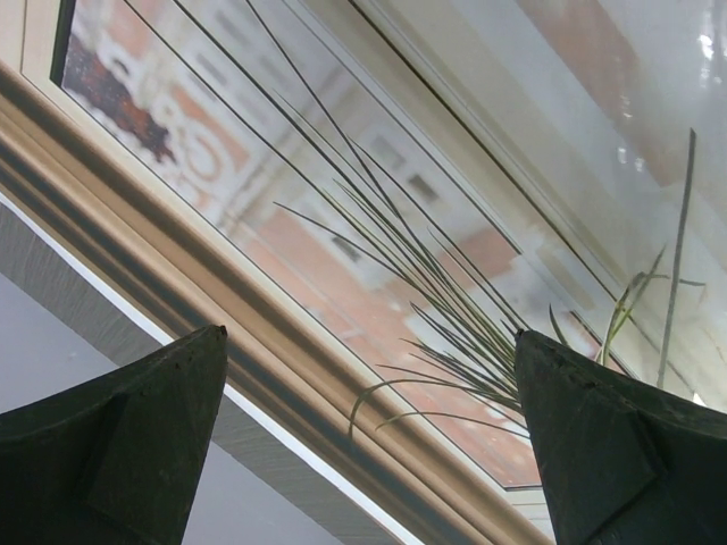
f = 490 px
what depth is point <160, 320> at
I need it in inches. 11.0
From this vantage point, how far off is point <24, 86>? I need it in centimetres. 19.1
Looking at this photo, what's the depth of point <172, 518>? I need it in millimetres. 111
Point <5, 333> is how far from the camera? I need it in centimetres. 41.3
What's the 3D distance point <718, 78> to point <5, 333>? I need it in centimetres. 49.5
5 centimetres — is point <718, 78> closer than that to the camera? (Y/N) N
